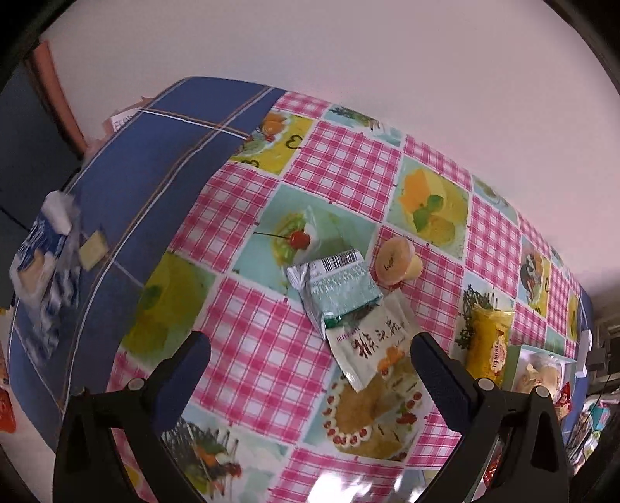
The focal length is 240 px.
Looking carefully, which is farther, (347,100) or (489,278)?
(347,100)

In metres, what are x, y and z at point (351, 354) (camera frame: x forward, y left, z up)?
(0.191, -0.036, -0.075)

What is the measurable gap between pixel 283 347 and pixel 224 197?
168 millimetres

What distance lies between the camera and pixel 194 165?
10.00 inches

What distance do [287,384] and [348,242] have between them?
15.1 centimetres

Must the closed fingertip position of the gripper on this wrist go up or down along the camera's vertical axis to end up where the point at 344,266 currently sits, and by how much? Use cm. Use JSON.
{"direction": "up", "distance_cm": 3.5}

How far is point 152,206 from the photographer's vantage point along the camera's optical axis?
9.02 inches

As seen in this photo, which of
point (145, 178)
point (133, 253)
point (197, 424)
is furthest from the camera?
point (145, 178)

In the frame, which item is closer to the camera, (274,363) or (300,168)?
(274,363)

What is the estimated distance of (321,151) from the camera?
280 millimetres

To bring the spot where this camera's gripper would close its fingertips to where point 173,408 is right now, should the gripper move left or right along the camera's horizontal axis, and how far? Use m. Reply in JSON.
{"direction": "left", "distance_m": 0.048}

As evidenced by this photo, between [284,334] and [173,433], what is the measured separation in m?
0.153

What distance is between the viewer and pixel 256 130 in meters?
0.284

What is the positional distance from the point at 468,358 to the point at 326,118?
1.187ft

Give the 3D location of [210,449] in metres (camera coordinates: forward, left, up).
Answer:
(0.158, 0.092, -0.170)

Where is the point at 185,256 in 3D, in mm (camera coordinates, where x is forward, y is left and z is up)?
(216, 124, 10)

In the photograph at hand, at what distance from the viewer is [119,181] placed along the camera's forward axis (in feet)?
0.768

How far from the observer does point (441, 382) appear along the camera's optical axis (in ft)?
0.245

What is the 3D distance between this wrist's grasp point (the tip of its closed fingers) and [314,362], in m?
0.089

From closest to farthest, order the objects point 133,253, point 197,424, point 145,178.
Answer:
point 197,424
point 133,253
point 145,178

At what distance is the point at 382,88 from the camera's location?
261 millimetres

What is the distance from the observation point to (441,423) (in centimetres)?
19.1

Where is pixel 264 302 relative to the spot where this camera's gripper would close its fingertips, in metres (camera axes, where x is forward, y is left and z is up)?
(0.083, 0.041, 0.002)

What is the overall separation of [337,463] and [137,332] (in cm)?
23.3

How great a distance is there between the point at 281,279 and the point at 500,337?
0.243m

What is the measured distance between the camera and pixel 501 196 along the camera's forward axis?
0.986 feet

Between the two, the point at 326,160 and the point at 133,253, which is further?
the point at 326,160
